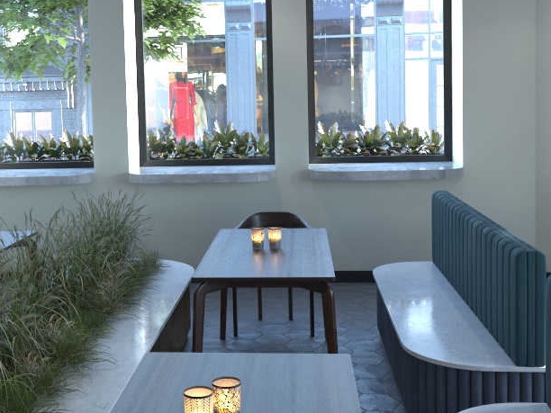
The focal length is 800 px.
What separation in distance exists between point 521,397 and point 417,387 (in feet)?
1.50

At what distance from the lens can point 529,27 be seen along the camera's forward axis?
6.75 m

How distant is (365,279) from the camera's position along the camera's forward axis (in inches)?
278

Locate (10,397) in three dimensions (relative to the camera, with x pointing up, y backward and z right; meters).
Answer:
(-0.67, -2.80, -0.94)

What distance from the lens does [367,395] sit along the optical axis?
446 cm

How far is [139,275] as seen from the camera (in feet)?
15.8

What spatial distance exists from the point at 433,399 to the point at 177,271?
2.19m

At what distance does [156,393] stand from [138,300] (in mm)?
2117

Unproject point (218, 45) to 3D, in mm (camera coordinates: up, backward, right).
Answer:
(1498, -7334, -529)

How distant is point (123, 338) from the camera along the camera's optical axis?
12.8 feet

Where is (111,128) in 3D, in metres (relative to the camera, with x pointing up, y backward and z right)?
(0.69, -6.97, -1.46)

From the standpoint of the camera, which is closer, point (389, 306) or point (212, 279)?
point (212, 279)

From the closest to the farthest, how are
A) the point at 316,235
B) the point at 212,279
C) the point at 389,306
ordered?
1. the point at 212,279
2. the point at 389,306
3. the point at 316,235

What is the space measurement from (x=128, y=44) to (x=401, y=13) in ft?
8.14

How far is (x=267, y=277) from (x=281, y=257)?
0.48 m

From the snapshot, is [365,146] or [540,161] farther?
[365,146]

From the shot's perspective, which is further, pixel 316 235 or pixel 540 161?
pixel 540 161

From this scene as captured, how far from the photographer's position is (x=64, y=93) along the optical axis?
7435 mm

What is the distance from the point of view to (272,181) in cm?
699

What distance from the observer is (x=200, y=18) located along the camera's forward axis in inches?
288

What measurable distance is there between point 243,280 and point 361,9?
4.08 meters

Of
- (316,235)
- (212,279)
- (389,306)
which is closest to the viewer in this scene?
(212,279)

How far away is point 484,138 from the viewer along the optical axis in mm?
6887
